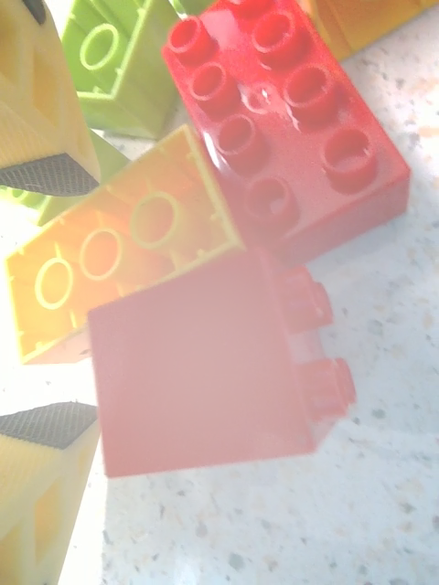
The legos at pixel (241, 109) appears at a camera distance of 0.076 m.
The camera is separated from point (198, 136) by 0.079 m.
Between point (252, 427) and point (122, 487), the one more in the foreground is point (252, 427).
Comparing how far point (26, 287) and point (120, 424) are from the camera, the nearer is point (120, 424).
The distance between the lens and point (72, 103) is 0.073 m.
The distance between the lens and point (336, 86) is 0.068 m.
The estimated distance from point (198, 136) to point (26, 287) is 0.061 m.
